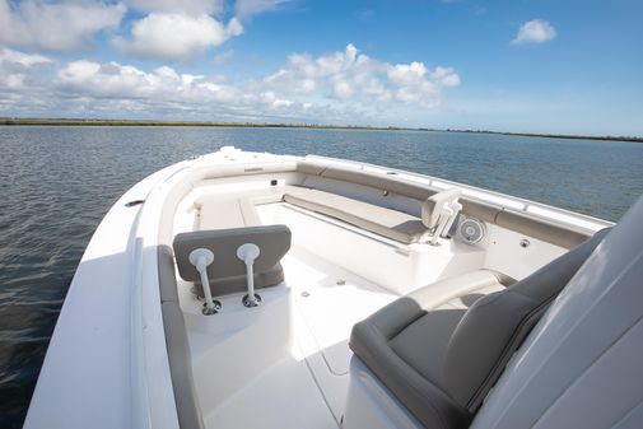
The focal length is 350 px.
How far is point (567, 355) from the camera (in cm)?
70.6
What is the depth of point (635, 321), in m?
0.628
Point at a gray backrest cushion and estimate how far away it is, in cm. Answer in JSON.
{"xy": [504, 326], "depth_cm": 98.2}
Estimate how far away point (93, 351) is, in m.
1.224
